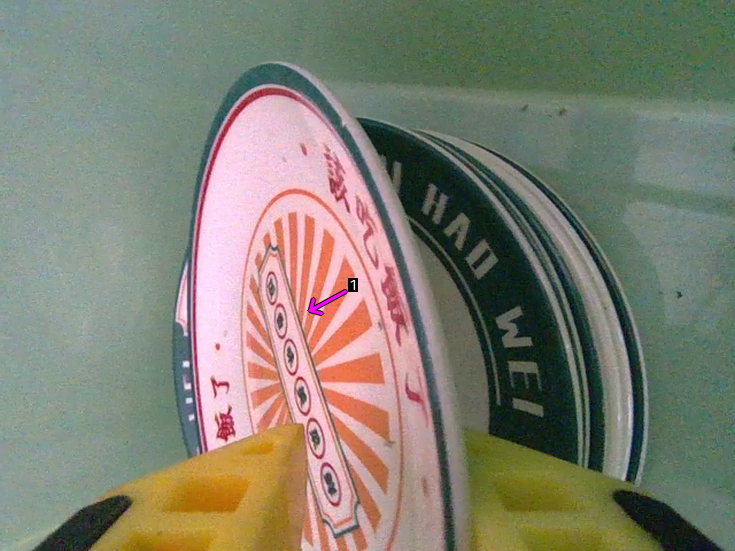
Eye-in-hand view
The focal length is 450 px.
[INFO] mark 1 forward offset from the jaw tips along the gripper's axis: 1.5 inches
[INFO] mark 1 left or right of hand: Left
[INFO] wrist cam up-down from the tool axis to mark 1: 0.4 inches up
